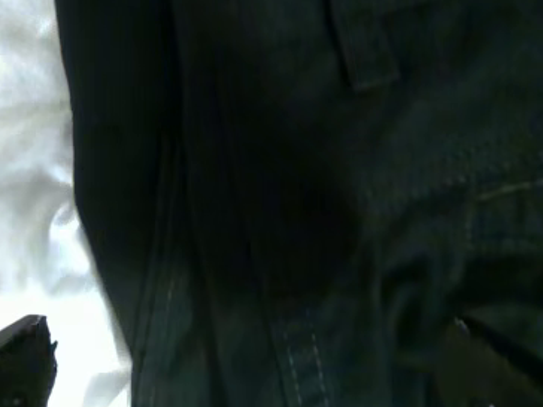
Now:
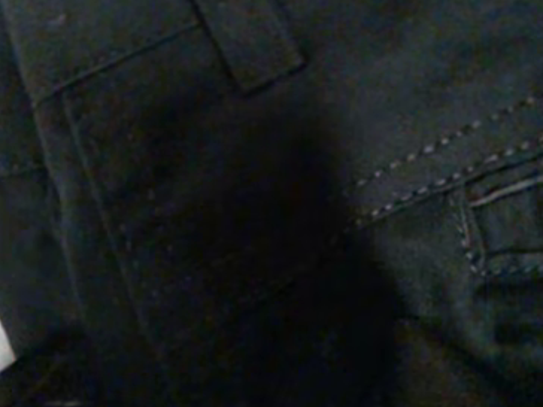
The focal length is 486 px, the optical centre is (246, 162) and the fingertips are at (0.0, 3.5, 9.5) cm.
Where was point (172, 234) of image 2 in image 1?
[289, 192]
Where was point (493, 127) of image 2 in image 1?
[502, 146]
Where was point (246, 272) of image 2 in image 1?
[334, 227]
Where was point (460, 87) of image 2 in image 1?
[490, 114]
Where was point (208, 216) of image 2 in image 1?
[317, 186]
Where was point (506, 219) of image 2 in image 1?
[497, 212]
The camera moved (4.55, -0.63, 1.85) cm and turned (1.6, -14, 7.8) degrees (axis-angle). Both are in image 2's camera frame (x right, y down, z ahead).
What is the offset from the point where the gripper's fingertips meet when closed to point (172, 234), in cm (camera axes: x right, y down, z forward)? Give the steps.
Same point in image 1: (289, 192)
Lens distortion: small
With the camera's turn undone = (289, 192) rotated by (-1.6, 14, -7.8) degrees = (419, 193)
Shift in x = 419 - 172 = 247 px
Pixels from centre = 419 - 246 = 173 px
Depth = (focal length · move right - pixels from centre · move ahead) / shift = (486 · 4.55 - 173 · 1.85) / 247 = (2211.3 - 320.05) / 247 = 1891.25 / 247 = 7.7 cm
Right of the camera = (x - centre x) · depth / focal length = (172 - 246) · 7.7 / 486 = -1.2 cm
Down from the camera = (y - centre y) · depth / focal length = (234 - 162) · 7.7 / 486 = 1.1 cm
From the fingertips = (right, down, depth) - fingertips = (-1.2, 1.1, 7.7) - (0.0, 3.5, 9.5) = (-1.2, -2.4, -1.8) cm
Between the fingers? no
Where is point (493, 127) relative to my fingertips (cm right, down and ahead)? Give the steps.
Same point in image 1: (502, 146)
Lens distortion: small
With the camera's turn undone = (502, 146) rotated by (-1.6, 14, -7.8) degrees = (674, 108)
Shift in x = 674 - 493 = 181 px
Pixels from centre = 674 - 246 = 428 px
Depth = (focal length · move right - pixels from centre · move ahead) / shift = (486 · 4.55 - 428 · 1.85) / 181 = (2211.3 - 791.8) / 181 = 1419.5 / 181 = 7.8 cm
Right of the camera = (x - centre x) · depth / focal length = (493 - 246) · 7.8 / 486 = 4.0 cm
Down from the camera = (y - centre y) · depth / focal length = (127 - 162) · 7.8 / 486 = -0.6 cm
From the fingertips = (right, down, depth) - fingertips = (4.0, -0.6, 7.8) - (0.0, 3.5, 9.5) = (4.0, -4.1, -1.7) cm
Between the fingers? no
